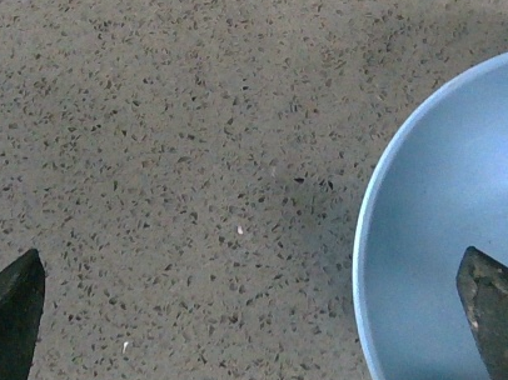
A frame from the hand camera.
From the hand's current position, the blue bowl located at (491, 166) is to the right.
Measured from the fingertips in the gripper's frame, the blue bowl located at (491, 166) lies 9.5 cm right, 2.0 cm down and 7.3 cm forward.
